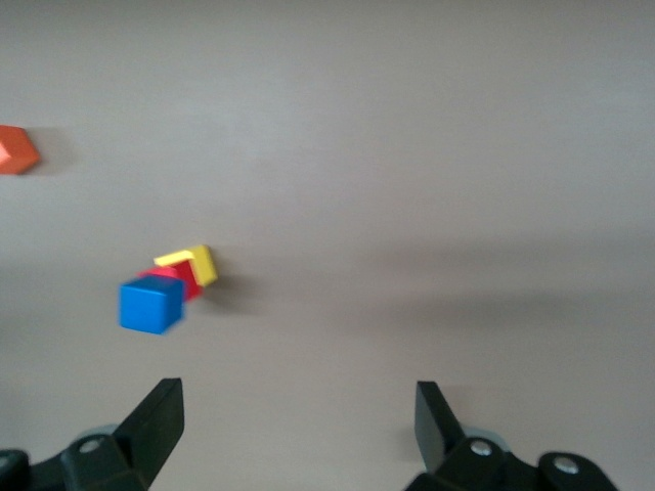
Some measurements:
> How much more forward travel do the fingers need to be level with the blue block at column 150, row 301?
Approximately 25.2 cm.
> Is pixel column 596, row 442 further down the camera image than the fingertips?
Yes.
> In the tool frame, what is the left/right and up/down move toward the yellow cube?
Left 16.0 cm, up 0.7 cm.
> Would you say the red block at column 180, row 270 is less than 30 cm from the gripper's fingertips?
No.
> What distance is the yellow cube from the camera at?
Approximately 52.6 cm.
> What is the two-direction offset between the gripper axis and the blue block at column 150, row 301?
Left 17.6 cm, down 2.7 cm.
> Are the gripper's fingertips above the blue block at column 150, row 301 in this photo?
No.
